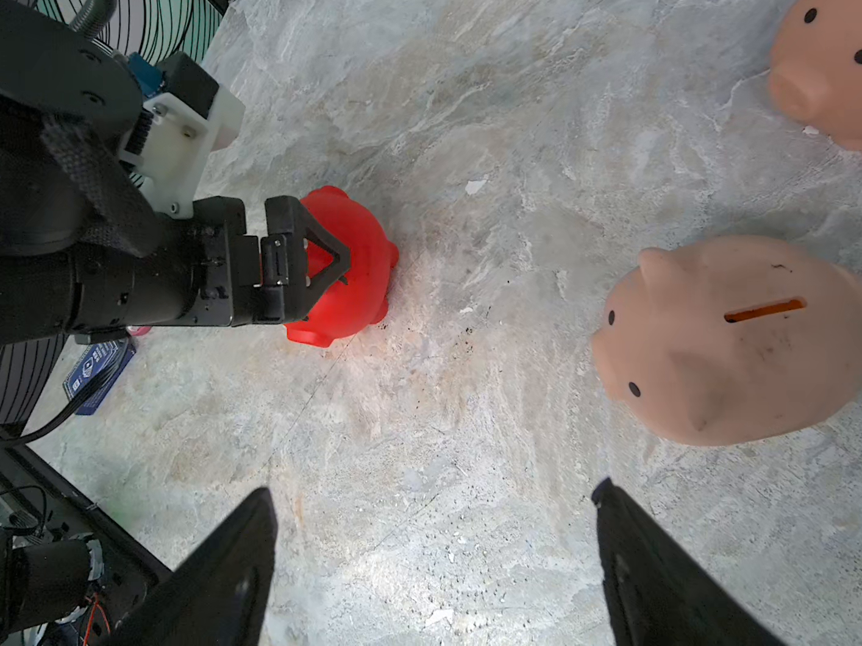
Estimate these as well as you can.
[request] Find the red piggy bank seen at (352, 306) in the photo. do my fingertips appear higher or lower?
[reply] Lower.
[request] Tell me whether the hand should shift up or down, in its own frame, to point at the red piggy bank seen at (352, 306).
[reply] Down.
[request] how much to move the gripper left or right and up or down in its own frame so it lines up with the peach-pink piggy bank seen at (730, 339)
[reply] Right by 0.138 metres, down by 0.021 metres.
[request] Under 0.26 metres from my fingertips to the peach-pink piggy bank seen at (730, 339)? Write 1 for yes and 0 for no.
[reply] 1
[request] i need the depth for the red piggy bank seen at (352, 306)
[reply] 0.330 metres.
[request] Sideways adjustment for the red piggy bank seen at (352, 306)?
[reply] Left by 0.061 metres.
